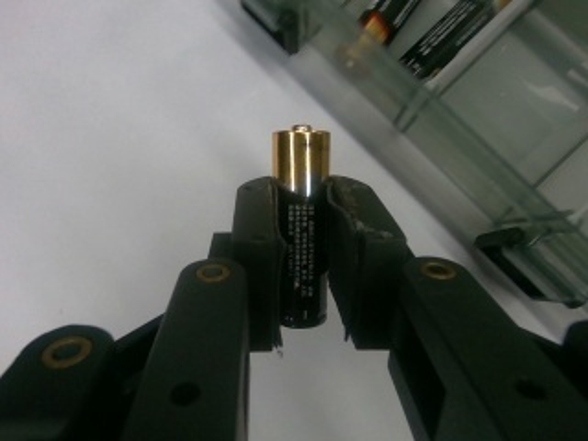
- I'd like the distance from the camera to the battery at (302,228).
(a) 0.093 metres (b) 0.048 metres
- (a) 0.093 metres
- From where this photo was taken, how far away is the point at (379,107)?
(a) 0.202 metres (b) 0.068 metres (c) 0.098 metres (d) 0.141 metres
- (d) 0.141 metres
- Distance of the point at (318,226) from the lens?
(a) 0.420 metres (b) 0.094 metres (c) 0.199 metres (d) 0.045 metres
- (b) 0.094 metres
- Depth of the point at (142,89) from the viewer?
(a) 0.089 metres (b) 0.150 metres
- (b) 0.150 metres
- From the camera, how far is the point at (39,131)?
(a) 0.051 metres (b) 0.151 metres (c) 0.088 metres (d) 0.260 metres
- (b) 0.151 metres
